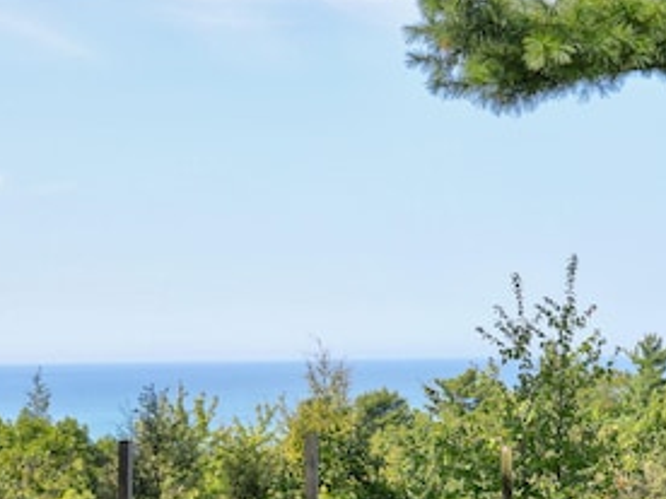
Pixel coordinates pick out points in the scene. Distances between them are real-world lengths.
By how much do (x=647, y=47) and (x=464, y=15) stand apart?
109 centimetres

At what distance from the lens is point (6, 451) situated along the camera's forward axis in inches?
554

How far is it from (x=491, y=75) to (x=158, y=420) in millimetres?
5091

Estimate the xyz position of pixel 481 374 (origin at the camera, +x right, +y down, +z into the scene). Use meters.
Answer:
(1.38, 1.18, 10.26)

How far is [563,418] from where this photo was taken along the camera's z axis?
9.55 meters

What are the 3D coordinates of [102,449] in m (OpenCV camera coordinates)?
(-2.77, 2.41, 12.90)

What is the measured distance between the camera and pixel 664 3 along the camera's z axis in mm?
6847

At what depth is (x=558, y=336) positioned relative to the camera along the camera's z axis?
981 centimetres

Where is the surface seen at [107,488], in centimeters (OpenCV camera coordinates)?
(-219, 232, 1039)

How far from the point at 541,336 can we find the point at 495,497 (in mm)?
1494

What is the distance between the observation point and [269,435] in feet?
34.7

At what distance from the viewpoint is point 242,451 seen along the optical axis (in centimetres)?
991

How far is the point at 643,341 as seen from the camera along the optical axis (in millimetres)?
18148

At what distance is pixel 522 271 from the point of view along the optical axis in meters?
10.1

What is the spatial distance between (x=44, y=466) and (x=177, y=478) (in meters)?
4.23

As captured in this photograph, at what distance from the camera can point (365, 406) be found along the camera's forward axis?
15394mm

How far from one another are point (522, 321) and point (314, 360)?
4.16 m
